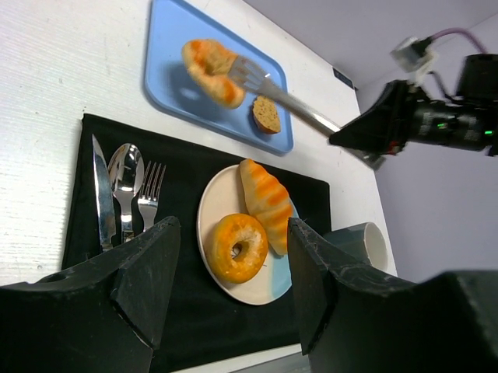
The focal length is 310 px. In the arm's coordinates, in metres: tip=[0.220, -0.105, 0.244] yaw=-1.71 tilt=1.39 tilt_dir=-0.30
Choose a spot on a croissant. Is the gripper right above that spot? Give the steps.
Croissant: pixel (267, 197)
Going straight down, the gripper lands at: (84, 277)
Offset right in the picture ≈ 0.195 m
Offset up in the picture ≈ 0.124 m
Picture right, in the arm's axes = (cos(yaw), sin(yaw)) = (cos(-1.71), sin(-1.71)) = (-0.139, -0.990)
Picture up, in the arm's axes = (-sin(yaw), cos(yaw)) = (0.990, -0.139)
Move = offset right × picture right + offset up × picture up = 0.195 × (-0.139, -0.990) + 0.124 × (0.990, -0.139) = (0.096, -0.210) m
Goal = tip + move = (0.220, -0.105) + (0.096, -0.210) = (0.316, -0.315) m
Distance to move = √(0.096² + (-0.210)²) = 0.231 m
Lined up (within 0.02 m)? 0.231 ≥ 0.02, so no
